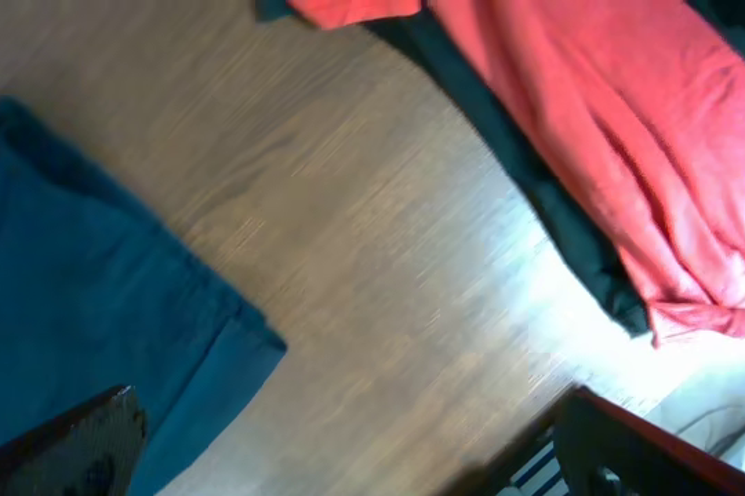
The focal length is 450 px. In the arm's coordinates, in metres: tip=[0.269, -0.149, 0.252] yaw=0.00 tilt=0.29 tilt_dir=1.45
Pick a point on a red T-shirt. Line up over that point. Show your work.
Red T-shirt: at (600, 124)
Going straight down, the gripper lands at: (338, 243)
Offset right in the image: about 0.189 m
Offset up in the image: about 0.090 m
Image right, in the arm's axes = (cos(yaw), sin(yaw)) = (cos(0.00), sin(0.00)) = (1.000, 0.000)
Image up, in the arm's axes = (-sin(yaw), cos(yaw)) = (0.000, 1.000)
Move = offset right * image right + offset up * image up = 0.189 * (1.000, 0.000) + 0.090 * (0.000, 1.000) = (0.189, 0.090) m
New position = tip + move = (0.269, -0.149) + (0.189, 0.090) = (0.458, -0.059) m
Distance to move = sqrt(0.189^2 + 0.090^2) = 0.209 m
Lined up before the move (within 0.02 m)? 0.209 >= 0.02, so no
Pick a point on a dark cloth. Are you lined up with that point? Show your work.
Dark cloth: at (573, 255)
Going straight down, the gripper lands at: (338, 243)
Offset right in the image: about 0.189 m
Offset up in the image: about -0.010 m
Image right, in the arm's axes = (cos(yaw), sin(yaw)) = (cos(0.00), sin(0.00)) = (1.000, 0.000)
Image up, in the arm's axes = (-sin(yaw), cos(yaw)) = (0.000, 1.000)
Move = offset right * image right + offset up * image up = 0.189 * (1.000, 0.000) + (-0.010) * (0.000, 1.000) = (0.189, -0.010) m
New position = tip + move = (0.269, -0.149) + (0.189, -0.010) = (0.458, -0.159) m
Distance to move = sqrt(0.189^2 + (-0.010)^2) = 0.189 m
Lined up (within 0.02 m)? 0.189 >= 0.02, so no
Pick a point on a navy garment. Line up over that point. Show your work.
Navy garment: at (35, 303)
Going straight down, the gripper lands at: (338, 243)
Offset right in the image: about -0.241 m
Offset up in the image: about -0.048 m
Image right, in the arm's axes = (cos(yaw), sin(yaw)) = (cos(0.00), sin(0.00)) = (1.000, 0.000)
Image up, in the arm's axes = (-sin(yaw), cos(yaw)) = (0.000, 1.000)
Move = offset right * image right + offset up * image up = -0.241 * (1.000, 0.000) + (-0.048) * (0.000, 1.000) = (-0.241, -0.048) m
New position = tip + move = (0.269, -0.149) + (-0.241, -0.048) = (0.028, -0.197) m
Distance to move = sqrt((-0.241)^2 + (-0.048)^2) = 0.246 m
Lined up before the move (within 0.02 m)? 0.246 >= 0.02, so no
